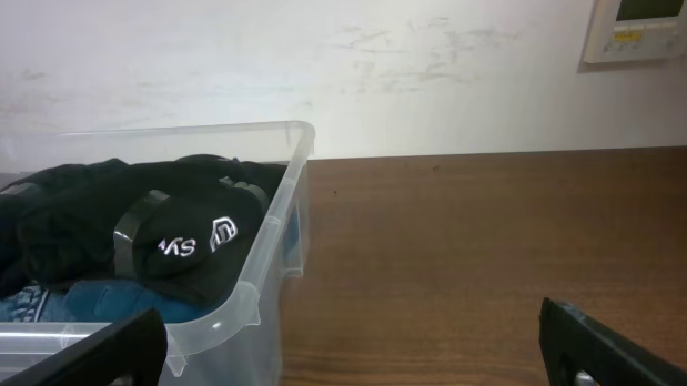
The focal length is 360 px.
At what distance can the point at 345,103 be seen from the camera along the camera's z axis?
1.893 feet

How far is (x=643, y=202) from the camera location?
1.459 ft

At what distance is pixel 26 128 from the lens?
0.634 metres

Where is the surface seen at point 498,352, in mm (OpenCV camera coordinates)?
(120, 123, 278)

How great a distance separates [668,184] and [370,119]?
1.358ft

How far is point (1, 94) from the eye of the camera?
605 millimetres

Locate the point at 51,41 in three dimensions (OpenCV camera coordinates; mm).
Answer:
(-462, -240, 556)

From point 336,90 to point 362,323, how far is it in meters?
0.376

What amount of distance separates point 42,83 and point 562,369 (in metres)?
0.787

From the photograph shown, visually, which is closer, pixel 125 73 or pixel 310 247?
pixel 310 247

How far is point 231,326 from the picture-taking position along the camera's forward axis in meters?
0.163

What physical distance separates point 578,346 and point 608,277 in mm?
337

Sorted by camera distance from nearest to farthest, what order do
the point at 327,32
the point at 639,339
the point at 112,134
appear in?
the point at 639,339 < the point at 112,134 < the point at 327,32

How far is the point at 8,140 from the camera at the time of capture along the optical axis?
0.393 metres

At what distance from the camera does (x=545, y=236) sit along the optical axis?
39.8 cm

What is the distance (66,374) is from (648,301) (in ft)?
1.329

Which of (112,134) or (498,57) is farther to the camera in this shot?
(498,57)

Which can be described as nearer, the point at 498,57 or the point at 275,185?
the point at 275,185

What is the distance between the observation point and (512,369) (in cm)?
26.4

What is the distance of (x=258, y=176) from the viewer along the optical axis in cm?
30.5

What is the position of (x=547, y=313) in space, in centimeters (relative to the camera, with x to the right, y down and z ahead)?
(4.9, 2.9, 8.6)

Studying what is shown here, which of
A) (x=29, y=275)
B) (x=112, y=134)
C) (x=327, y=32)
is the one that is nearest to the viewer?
(x=29, y=275)

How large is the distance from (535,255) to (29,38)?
783mm
